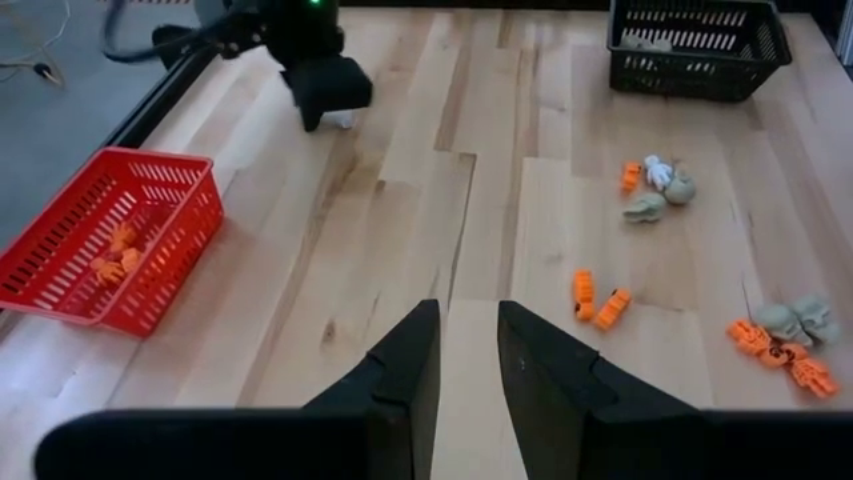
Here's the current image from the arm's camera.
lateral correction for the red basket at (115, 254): Left.
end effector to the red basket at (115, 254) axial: 24 centimeters.
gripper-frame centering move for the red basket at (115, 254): Left 27 centimeters and down 7 centimeters.
